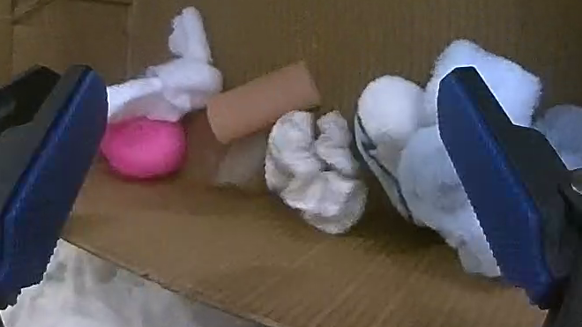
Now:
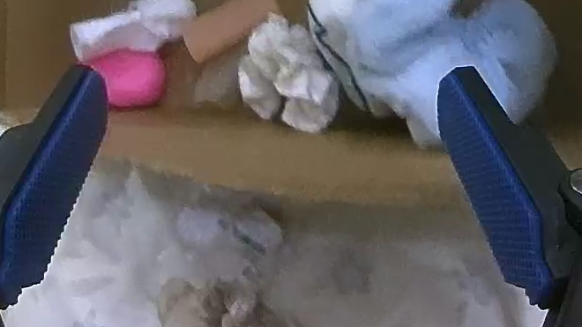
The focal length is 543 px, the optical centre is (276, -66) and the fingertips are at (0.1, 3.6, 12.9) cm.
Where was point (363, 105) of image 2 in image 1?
[406, 213]
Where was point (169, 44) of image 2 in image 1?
[191, 114]
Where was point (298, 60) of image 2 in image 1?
[333, 153]
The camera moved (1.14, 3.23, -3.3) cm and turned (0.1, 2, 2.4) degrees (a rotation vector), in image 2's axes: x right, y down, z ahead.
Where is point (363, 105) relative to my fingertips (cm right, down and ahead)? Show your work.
In image 1: (406, 213)
Lens distortion: too large to triangulate
Depth by eye ≈ 21.4 cm
Right of the camera ≈ 3.6 cm
Down from the camera ≈ 7.0 cm
Offset = (right, down, depth) - fingertips = (3.6, 7.0, 21.4) - (0.1, 3.6, 12.9) = (3.5, 3.4, 8.5) cm
Between the fingers? no
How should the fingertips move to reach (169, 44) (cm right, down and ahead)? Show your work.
In image 1: (191, 114)
Lens distortion: small
With the camera's turn undone = (191, 114) rotated by (-0.1, -2, -2.4) degrees = (179, 120)
Parallax in y = 120 - 44 = 76 px
Pixels from centre = 120 - (-66) = 186 px
Depth = (focal length × move down - pixels from centre × move ahead) / parallax = (543 × 3.23 - 186 × (-3.3)) / 76 = (1753.89 - (-613.8)) / 76 = 2367.69 / 76 = 31.2 cm
Right of the camera ≈ -6.3 cm
Down from the camera ≈ 6.5 cm
Offset = (right, down, depth) - fingertips = (-6.3, 6.5, 31.2) - (0.1, 3.6, 12.9) = (-6.4, 2.9, 18.3) cm
Between the fingers? no
